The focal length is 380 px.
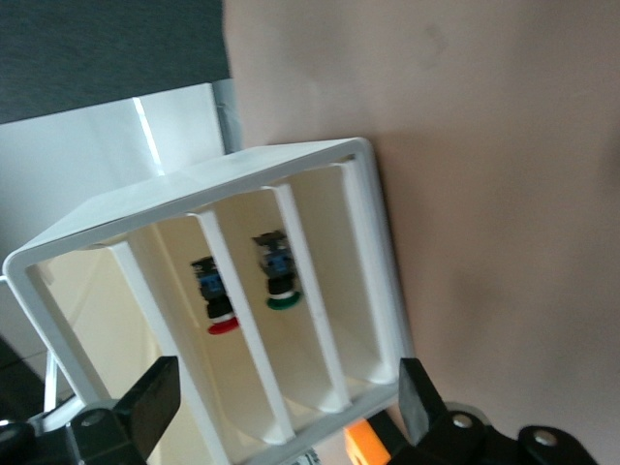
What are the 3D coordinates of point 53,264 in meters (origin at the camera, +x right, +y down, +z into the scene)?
(-0.210, 0.023, 0.302)

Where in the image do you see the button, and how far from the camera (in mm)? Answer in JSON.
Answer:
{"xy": [215, 301], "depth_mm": 379}

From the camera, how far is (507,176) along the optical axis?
22.3 centimetres

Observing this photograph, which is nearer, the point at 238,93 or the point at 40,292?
the point at 40,292

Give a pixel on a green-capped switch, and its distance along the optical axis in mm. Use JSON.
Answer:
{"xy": [278, 281], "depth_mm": 391}

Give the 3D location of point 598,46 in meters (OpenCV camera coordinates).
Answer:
(0.122, -0.082, 0.160)

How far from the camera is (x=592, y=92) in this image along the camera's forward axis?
167 mm

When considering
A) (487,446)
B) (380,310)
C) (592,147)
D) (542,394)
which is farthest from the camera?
(380,310)

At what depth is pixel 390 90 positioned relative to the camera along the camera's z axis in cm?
29.4

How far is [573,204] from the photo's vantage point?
0.629 feet

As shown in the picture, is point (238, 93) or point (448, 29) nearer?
point (448, 29)

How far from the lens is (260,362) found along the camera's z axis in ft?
1.129

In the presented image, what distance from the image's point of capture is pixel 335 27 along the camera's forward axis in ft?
1.096

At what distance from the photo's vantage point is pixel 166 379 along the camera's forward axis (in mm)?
136

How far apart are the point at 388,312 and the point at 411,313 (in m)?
0.023

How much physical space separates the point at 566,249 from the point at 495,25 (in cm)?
12.6

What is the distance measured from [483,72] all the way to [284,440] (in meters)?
0.370

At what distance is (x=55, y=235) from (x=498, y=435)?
29.0 cm

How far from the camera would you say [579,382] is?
22.3cm
